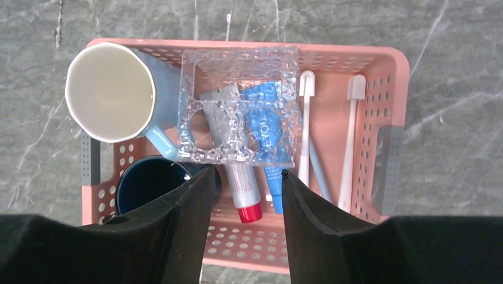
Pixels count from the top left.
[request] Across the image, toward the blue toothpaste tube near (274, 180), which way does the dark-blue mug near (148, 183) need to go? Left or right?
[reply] right
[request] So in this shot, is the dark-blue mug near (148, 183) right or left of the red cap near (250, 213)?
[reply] left
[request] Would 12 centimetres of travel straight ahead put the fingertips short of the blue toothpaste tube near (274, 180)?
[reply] no
